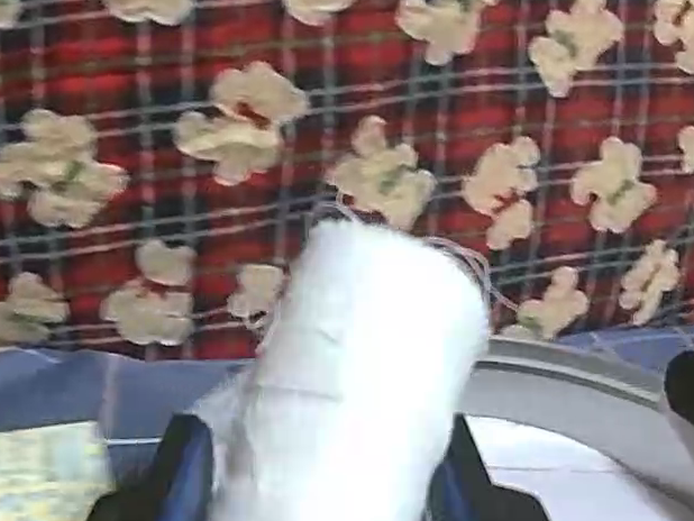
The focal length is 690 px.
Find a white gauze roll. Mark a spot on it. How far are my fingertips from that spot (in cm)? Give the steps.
Where the fingertips would meet: pixel (315, 440), depth ≈ 13.1 cm
White gauze roll: pixel (332, 444), depth ≈ 9.9 cm
Ahead = object depth - fingertip depth = 9.9 - 13.1 = -3.2 cm
Right of the fingertips ≈ 0.3 cm
Down from the fingertips ≈ -0.8 cm
Total distance = sqrt(ahead^2 + right^2 + down^2) = sqrt((-3.2)^2 + 0.3^2 + (-0.8)^2) = 3.3 cm
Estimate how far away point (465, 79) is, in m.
0.43
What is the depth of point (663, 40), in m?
0.45
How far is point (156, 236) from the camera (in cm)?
40.6
